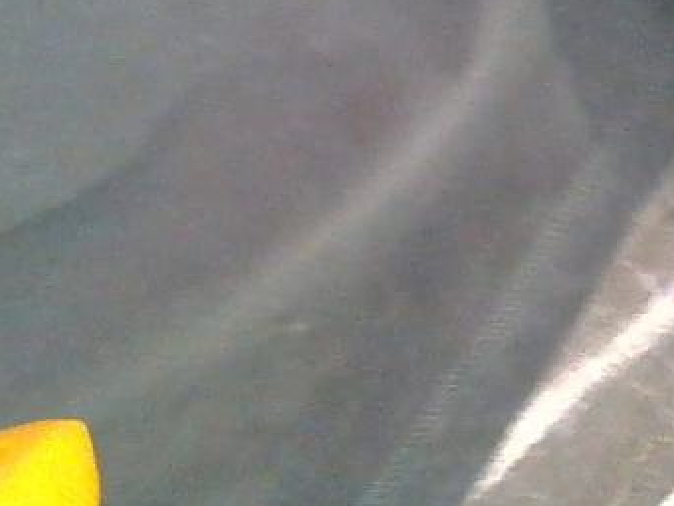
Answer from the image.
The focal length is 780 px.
Euclidean distance to the fabric near x=258, y=28 from fingertips	4.6 inches
